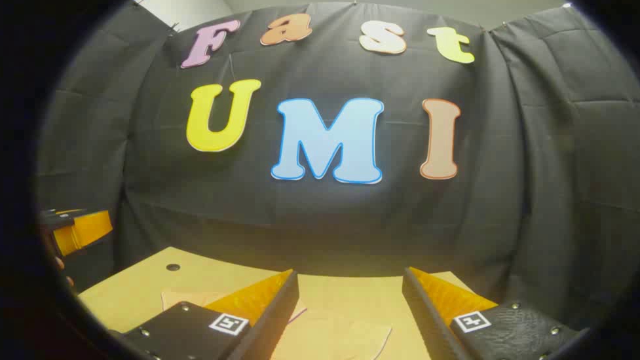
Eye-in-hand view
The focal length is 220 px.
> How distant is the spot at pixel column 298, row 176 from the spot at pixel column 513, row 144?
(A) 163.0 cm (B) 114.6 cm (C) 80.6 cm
C
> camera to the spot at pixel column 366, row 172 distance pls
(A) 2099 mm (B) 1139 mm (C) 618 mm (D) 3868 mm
C
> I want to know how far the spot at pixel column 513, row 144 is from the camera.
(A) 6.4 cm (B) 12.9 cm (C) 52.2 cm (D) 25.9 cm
C
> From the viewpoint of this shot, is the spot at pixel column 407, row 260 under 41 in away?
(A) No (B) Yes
B
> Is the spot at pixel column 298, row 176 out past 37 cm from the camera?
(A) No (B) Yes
B
